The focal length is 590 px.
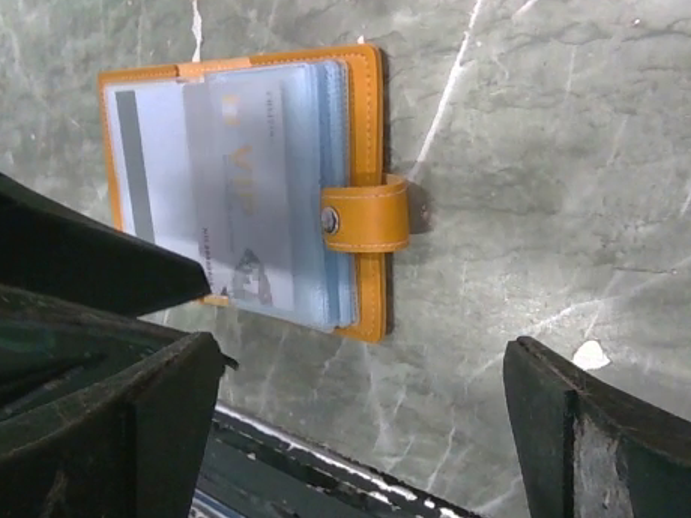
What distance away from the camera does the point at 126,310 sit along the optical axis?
0.225 m

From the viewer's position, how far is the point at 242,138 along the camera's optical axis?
0.224 metres

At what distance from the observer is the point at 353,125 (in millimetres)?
201

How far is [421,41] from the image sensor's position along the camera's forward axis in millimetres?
186

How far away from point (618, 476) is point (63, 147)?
1.083 feet

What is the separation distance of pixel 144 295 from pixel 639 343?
0.558 feet

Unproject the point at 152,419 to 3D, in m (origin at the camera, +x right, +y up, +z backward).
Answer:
(-0.035, -0.029, -0.108)

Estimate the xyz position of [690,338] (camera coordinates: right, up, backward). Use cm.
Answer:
(9.4, -2.2, -15.3)

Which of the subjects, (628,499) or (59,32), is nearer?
(628,499)

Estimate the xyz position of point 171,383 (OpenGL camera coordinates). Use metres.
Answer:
(-0.034, -0.025, -0.119)

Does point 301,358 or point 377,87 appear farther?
point 301,358

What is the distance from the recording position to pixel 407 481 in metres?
0.228

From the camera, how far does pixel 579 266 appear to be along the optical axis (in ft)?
0.553

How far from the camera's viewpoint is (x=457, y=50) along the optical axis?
7.04 inches

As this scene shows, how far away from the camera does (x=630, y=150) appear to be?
0.154 m

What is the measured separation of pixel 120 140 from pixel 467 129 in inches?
6.68

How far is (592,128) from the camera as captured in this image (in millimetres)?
159

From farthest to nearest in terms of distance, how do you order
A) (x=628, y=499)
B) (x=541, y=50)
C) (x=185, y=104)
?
(x=185, y=104) > (x=541, y=50) > (x=628, y=499)

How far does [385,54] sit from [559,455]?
5.54 inches

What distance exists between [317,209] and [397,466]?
4.15 inches

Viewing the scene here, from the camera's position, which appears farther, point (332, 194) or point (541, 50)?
point (332, 194)

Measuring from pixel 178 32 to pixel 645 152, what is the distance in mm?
193

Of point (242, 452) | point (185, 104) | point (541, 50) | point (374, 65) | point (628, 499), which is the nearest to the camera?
point (628, 499)
